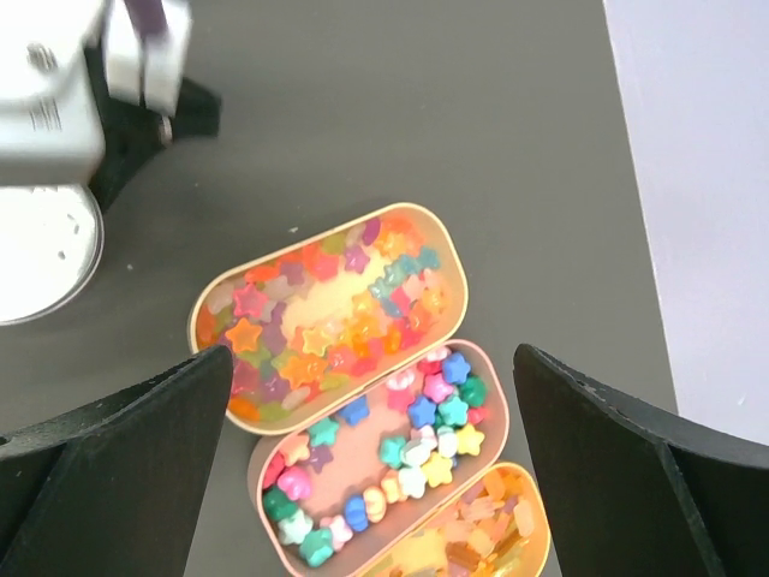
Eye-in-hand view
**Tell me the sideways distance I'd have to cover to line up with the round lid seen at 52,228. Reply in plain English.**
About 147 mm left.

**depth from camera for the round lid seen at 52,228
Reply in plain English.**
212 mm from the camera.

